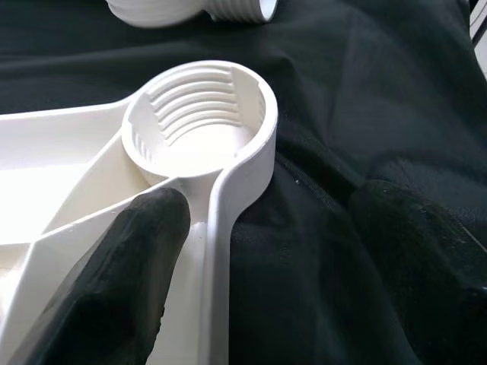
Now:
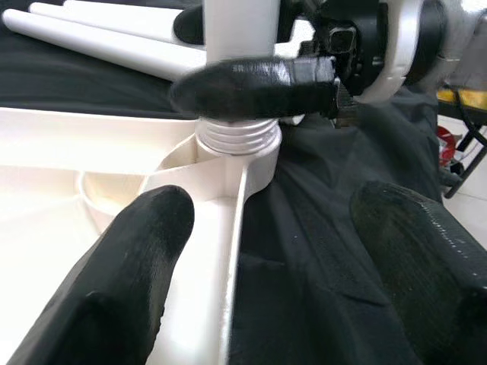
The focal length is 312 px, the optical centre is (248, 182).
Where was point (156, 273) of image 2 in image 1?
on the gripper
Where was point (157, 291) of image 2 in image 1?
on the gripper
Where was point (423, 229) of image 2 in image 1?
on the gripper
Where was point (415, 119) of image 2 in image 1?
out of view
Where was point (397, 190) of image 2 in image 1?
on the gripper
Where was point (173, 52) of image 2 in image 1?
out of view
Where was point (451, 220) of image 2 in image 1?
on the gripper
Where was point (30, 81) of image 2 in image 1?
out of view
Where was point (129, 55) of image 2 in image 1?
out of view
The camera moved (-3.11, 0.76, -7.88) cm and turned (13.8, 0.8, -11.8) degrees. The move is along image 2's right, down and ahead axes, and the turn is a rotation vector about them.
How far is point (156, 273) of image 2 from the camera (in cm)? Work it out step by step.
Same point in image 1: it moves with the camera, so can't triangulate
Estimated depth ≈ 6.7 cm
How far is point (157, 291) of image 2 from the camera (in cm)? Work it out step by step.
Same point in image 1: it moves with the camera, so can't triangulate
Estimated depth ≈ 6.7 cm
